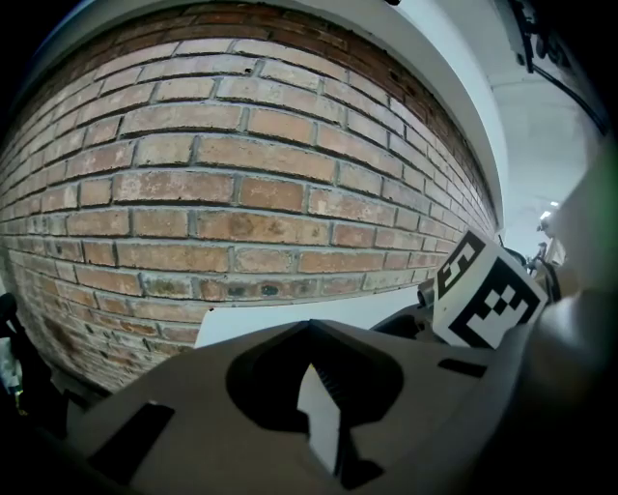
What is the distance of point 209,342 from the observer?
16.9 cm

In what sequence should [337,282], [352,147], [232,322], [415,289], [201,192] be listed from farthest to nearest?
[415,289], [337,282], [352,147], [232,322], [201,192]

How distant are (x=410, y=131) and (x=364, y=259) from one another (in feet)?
1.236

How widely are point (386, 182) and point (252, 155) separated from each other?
0.943ft

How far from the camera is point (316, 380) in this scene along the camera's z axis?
150 millimetres

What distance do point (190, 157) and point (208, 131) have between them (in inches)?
1.91

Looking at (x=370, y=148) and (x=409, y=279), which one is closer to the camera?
(x=370, y=148)

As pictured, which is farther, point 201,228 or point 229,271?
point 229,271

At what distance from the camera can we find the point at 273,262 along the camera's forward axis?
0.852ft

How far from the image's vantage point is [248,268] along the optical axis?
246 millimetres

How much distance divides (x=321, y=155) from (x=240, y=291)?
288 millimetres

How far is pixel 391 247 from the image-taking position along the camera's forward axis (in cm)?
35.9

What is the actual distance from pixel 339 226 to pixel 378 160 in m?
0.175

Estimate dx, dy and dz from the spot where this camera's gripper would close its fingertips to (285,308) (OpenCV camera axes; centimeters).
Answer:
(-5.3, 6.8, 17.3)

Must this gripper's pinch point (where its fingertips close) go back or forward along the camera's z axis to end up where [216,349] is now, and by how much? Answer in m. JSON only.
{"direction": "back", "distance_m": 0.057}

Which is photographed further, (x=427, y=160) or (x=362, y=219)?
(x=427, y=160)

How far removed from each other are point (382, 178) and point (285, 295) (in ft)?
1.096

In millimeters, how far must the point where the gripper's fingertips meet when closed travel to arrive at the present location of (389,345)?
63

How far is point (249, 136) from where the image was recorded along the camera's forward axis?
0.612 feet

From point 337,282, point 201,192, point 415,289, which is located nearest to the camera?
point 201,192

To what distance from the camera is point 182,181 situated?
0.561 feet

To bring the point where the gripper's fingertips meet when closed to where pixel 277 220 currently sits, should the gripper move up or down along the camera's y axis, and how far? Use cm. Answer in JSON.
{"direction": "up", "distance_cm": 10.2}

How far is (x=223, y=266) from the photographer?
230 mm

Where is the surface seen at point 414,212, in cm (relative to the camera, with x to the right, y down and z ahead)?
(30.9, -10.8, 36.0)

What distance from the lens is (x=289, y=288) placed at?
286 mm

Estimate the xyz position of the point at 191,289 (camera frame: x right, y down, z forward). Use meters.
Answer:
(-0.209, 0.073, 0.219)

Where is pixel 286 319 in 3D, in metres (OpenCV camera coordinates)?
(-0.039, 0.130, 0.254)
